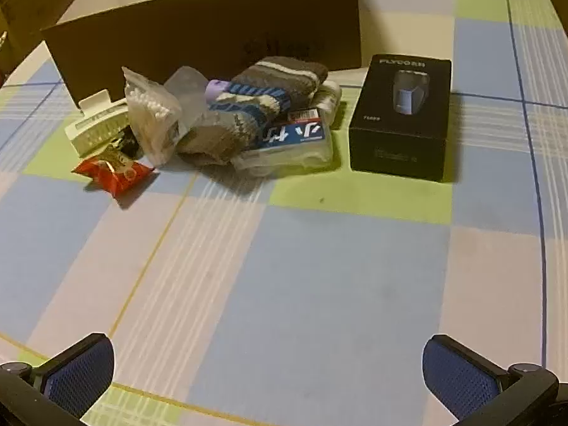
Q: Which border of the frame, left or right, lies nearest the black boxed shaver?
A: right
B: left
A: A
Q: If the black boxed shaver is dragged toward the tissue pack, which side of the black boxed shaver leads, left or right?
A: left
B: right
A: A
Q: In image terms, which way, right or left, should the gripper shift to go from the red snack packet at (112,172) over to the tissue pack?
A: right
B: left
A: A
